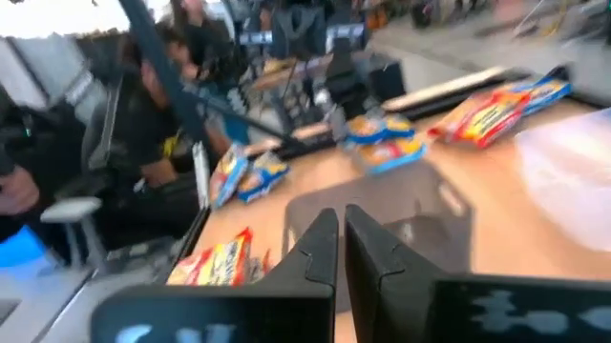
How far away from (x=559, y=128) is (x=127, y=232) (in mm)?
1461

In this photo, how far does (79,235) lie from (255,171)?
107.8 centimetres

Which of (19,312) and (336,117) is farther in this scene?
(19,312)

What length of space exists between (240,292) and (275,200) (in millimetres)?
564

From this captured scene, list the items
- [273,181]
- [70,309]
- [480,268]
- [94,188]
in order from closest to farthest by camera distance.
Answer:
1. [480,268]
2. [273,181]
3. [94,188]
4. [70,309]

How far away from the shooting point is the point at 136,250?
143.6 centimetres

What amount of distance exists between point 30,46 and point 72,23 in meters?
0.388

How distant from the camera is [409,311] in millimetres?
52

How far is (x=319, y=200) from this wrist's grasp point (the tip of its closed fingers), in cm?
31.0

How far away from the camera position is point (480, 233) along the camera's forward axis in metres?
0.368

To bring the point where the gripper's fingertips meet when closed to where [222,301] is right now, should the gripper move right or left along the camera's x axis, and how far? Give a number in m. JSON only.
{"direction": "left", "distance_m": 0.020}

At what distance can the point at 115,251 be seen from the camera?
1.342 metres

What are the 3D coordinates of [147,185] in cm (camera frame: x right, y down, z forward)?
(-41.9, 3.2, 81.8)

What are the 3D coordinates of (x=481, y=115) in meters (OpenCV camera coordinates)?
(0.304, -0.100, 0.539)

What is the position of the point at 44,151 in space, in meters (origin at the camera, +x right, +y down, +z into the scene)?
(-1.087, -0.088, 1.279)

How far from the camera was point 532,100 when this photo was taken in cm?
53.6

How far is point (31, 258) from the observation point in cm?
263.3

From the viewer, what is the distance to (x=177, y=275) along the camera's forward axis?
0.376 m

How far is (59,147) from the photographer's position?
52.44 inches

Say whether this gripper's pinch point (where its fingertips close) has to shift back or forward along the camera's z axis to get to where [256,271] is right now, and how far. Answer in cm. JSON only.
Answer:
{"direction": "forward", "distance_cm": 28.3}

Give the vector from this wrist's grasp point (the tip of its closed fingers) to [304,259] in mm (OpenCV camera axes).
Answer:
(-11, 0, -41)

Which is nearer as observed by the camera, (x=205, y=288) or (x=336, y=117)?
(x=205, y=288)

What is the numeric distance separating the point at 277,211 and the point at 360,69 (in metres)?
0.343

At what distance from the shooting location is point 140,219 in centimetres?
131.3

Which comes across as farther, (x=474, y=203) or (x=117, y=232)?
(x=117, y=232)

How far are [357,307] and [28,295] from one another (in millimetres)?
3007

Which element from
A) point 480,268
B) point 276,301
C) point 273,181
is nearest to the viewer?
point 276,301
